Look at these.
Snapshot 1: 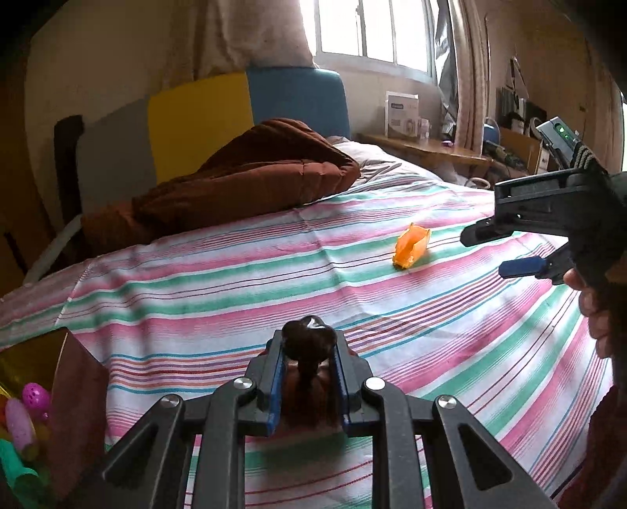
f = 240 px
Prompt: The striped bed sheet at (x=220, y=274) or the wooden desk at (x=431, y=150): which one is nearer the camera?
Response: striped bed sheet

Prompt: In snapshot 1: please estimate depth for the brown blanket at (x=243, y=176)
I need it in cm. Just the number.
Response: 31

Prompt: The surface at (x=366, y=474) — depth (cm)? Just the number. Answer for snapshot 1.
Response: 10

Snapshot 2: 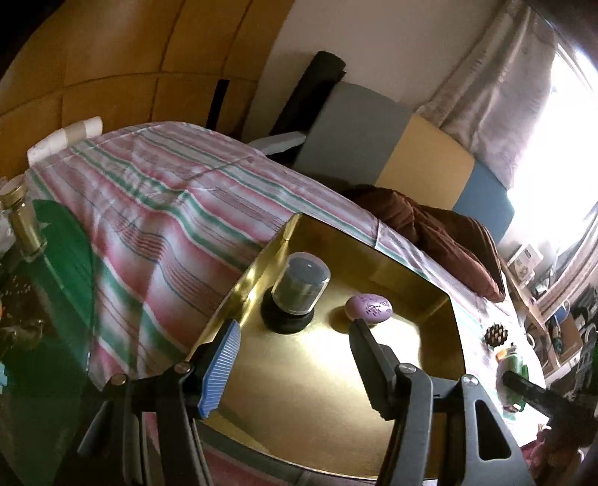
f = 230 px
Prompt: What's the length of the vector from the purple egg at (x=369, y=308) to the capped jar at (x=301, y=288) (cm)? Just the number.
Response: 10

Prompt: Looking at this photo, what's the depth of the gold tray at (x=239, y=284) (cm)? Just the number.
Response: 20

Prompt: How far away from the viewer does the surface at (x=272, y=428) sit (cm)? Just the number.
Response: 16

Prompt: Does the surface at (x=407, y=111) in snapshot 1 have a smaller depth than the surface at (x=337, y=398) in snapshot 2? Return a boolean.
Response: false

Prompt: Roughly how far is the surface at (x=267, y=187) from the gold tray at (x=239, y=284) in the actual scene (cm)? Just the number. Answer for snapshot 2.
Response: 29

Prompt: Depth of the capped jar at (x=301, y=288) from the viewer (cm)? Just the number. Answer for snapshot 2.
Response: 20

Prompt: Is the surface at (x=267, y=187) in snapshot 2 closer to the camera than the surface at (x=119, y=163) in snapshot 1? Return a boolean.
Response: true

